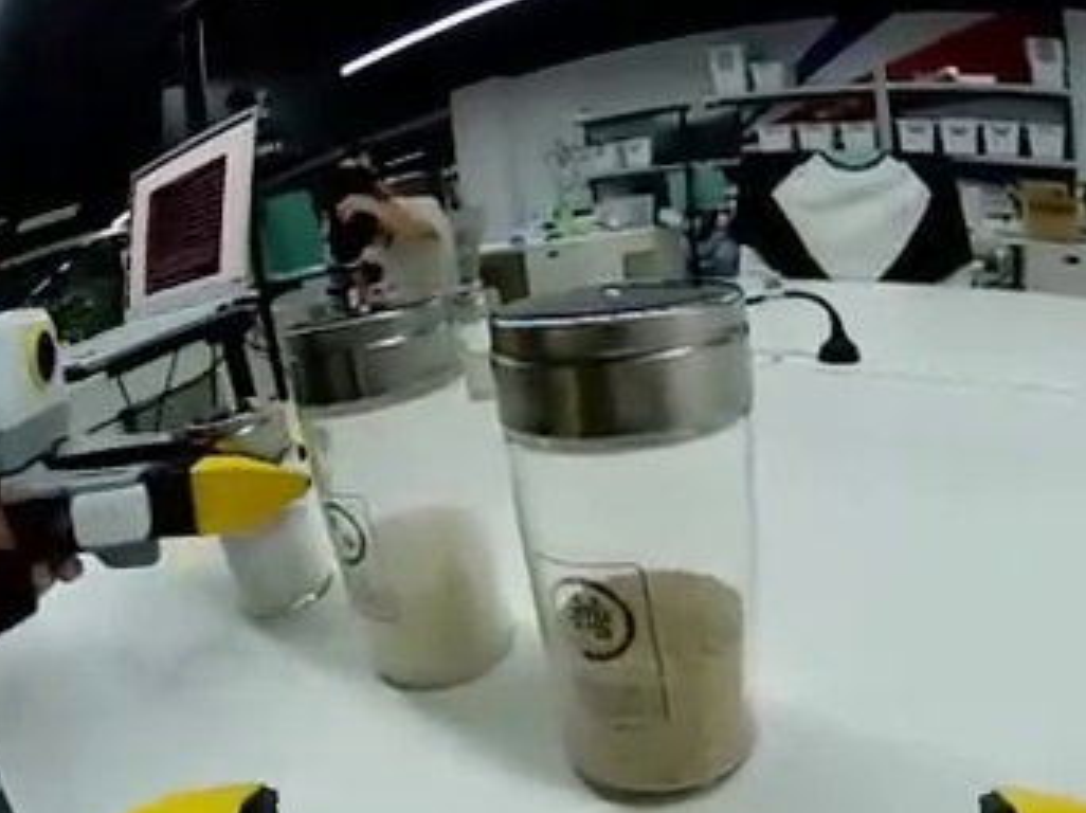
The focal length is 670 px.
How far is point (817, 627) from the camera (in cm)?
22.1
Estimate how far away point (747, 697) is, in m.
0.163
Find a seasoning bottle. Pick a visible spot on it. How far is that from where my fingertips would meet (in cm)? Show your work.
Where the fingertips would meet: at (685, 770), depth ≈ 12.8 cm
Seasoning bottle: at (623, 385), depth ≈ 11.7 cm
Forward = object depth - fingertip depth = 11.7 - 12.8 = -1.1 cm
Right of the fingertips ≈ -1.2 cm
Down from the fingertips ≈ -7.5 cm
Distance = √(forward² + right² + down²) = √((-1.1)² + (-1.2)² + (-7.5)²) = 7.7 cm
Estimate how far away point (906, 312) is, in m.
0.744
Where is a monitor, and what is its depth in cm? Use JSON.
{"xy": [195, 198], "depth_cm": 68.3}
